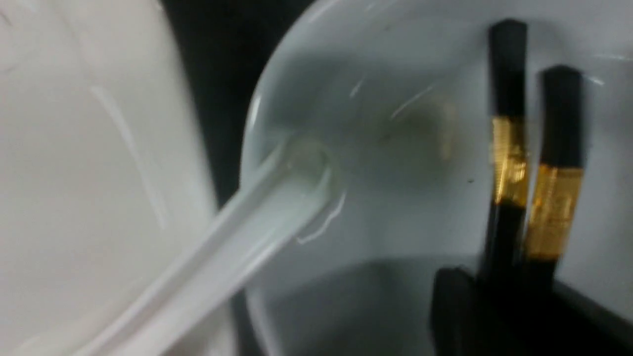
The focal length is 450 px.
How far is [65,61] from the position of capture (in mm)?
106

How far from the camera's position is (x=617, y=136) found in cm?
11.6

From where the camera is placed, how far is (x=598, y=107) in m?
0.11

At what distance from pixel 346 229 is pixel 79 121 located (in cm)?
7.3

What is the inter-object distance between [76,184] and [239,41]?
55 millimetres

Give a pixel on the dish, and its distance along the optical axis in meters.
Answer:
(396, 99), 0.118 meters

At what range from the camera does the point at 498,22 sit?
107mm

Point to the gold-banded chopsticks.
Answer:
(504, 149)

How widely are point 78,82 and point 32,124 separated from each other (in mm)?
15

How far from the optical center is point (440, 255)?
12.7 centimetres

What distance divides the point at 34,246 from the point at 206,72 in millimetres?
66

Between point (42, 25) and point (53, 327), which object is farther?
point (53, 327)

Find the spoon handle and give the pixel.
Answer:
(247, 232)

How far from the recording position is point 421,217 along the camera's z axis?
0.13 metres

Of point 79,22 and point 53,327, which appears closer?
point 79,22

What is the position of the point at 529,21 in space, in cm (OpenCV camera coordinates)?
(4.8, -3.9, 10.7)

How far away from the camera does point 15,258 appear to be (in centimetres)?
12.1

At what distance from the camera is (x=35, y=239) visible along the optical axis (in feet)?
0.39

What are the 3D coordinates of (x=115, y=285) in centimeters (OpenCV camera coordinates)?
(-5.8, 2.7, 12.3)
